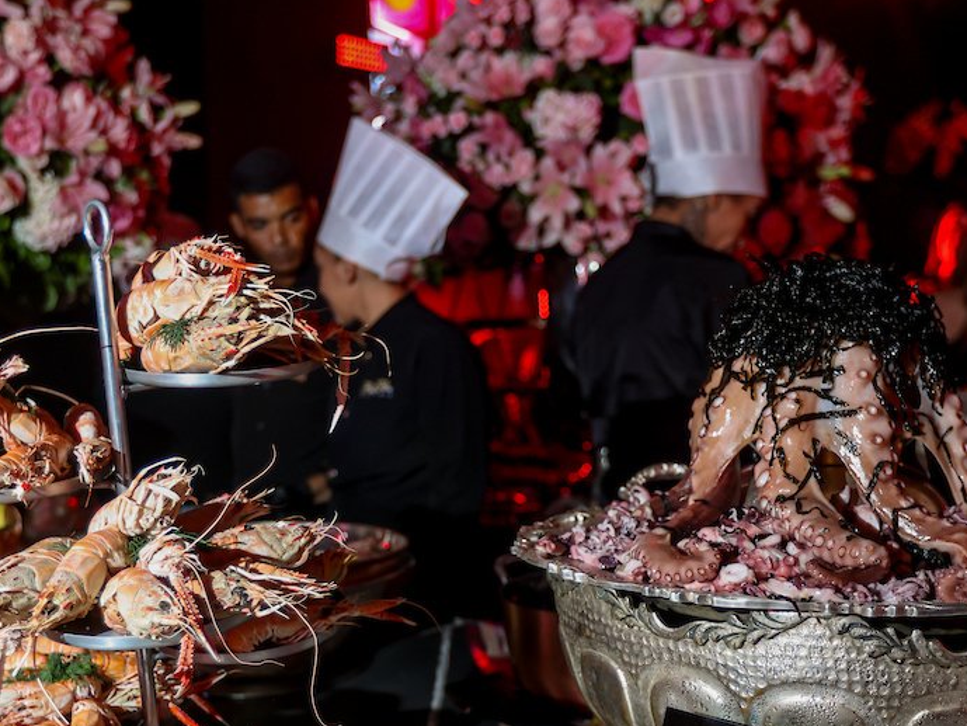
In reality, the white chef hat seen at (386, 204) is 0.22 metres wide.
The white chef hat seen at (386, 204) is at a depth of 2.18 metres.
